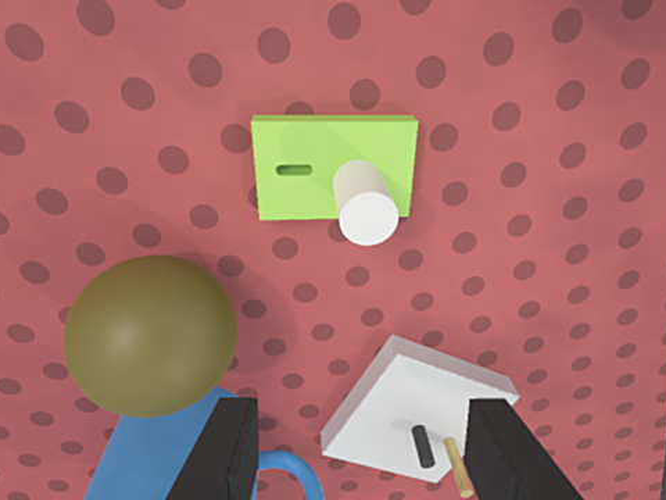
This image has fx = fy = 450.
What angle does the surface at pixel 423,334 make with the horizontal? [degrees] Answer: about 0 degrees
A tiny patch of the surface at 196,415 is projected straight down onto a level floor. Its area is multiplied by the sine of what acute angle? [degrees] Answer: about 2 degrees
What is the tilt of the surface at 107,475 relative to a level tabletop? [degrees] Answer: about 88 degrees
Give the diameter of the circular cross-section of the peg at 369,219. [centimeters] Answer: about 2.2 cm
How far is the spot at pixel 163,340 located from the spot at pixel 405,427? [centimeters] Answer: about 17.0 cm
